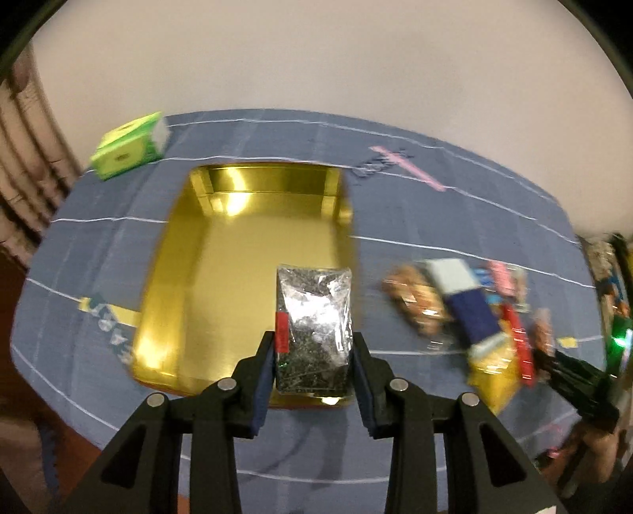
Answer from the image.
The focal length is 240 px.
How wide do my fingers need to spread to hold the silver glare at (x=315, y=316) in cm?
Probably around 3.5cm.

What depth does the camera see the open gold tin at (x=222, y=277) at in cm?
It's 23.5cm away.

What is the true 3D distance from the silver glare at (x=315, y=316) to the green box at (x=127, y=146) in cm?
The distance is about 40.9cm.

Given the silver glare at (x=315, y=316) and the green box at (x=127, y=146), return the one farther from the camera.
It would be the green box.

